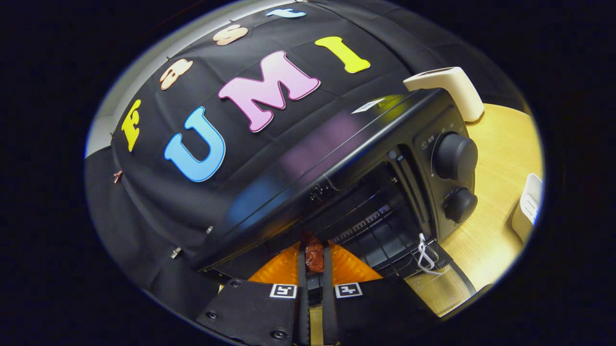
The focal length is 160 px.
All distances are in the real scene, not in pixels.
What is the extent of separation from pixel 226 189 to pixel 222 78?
577 mm

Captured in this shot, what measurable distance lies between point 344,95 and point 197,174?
0.732 meters

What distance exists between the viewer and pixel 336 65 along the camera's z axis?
499mm

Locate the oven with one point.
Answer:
(337, 164)

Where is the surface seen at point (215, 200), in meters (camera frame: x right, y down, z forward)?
(-0.429, 0.105, 0.601)

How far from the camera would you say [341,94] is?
0.543 m

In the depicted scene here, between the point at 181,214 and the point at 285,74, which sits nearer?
the point at 285,74

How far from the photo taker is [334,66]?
1.639ft

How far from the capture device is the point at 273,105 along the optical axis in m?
0.533

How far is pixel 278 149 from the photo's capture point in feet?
1.923

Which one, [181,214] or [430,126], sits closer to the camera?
[430,126]

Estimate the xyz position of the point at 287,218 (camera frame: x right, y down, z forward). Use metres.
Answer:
(-0.015, 0.026, 0.088)

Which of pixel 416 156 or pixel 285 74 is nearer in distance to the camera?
pixel 416 156

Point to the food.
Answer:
[314, 257]

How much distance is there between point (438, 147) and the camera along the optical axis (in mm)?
80

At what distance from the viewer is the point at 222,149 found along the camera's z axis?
55.5 centimetres

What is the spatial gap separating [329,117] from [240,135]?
360 mm

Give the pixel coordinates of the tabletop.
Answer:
(500,164)

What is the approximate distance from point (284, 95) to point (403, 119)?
58.6cm

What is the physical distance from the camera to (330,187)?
0.081 meters
